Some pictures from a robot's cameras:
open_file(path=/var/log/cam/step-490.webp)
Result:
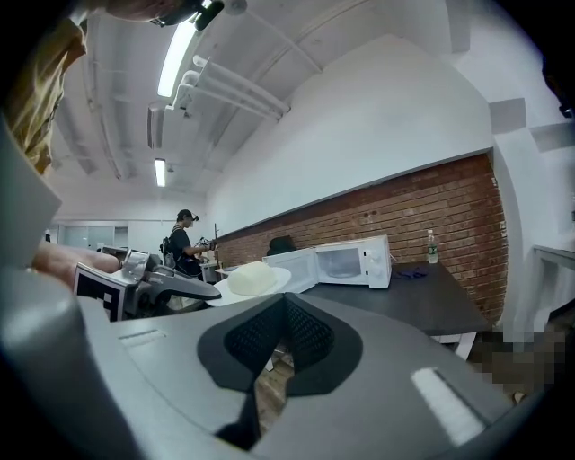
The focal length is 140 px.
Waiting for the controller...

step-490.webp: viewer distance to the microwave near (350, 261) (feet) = 2.6
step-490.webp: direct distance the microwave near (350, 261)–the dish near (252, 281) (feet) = 2.4
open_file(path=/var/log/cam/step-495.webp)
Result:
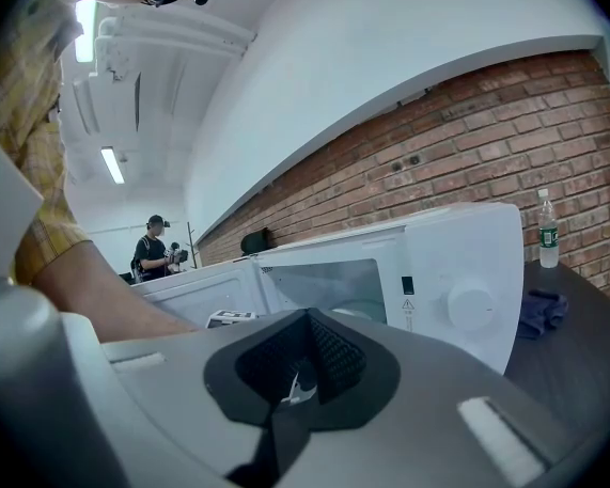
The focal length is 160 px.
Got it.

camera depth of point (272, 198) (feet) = 3.6
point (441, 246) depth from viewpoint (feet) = 0.4
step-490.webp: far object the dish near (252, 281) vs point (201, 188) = point (201, 188)
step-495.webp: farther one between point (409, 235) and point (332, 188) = point (332, 188)
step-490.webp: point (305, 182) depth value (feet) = 4.5
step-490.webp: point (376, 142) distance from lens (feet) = 2.8
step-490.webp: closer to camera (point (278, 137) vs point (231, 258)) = point (278, 137)
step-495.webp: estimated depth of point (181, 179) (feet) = 11.1
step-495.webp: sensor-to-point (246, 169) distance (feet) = 3.5
